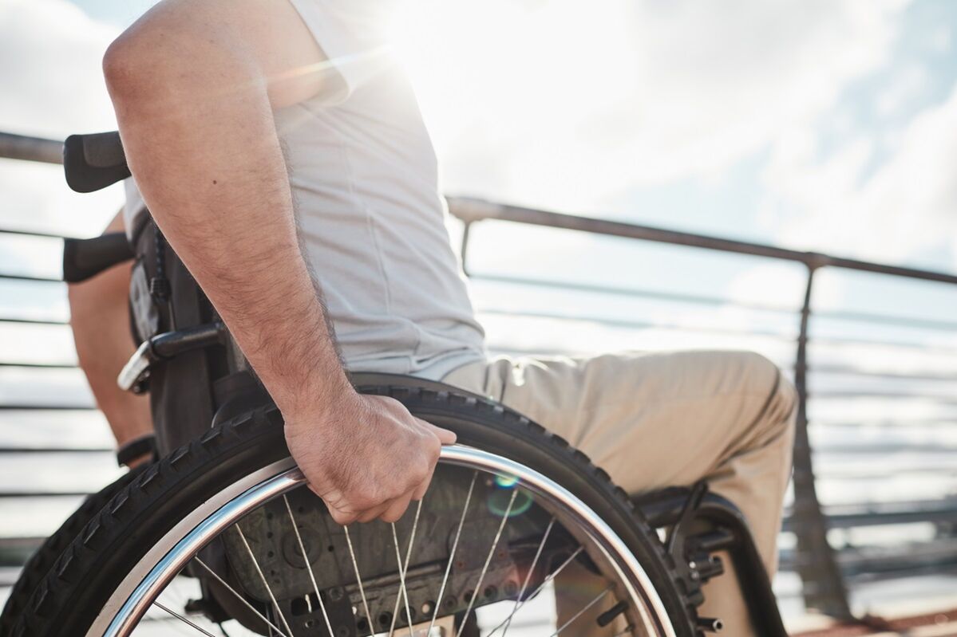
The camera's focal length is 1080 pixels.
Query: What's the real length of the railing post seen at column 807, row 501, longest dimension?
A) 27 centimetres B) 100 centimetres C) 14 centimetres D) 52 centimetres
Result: B)
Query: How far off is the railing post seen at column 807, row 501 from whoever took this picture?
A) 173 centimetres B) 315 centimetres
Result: B)
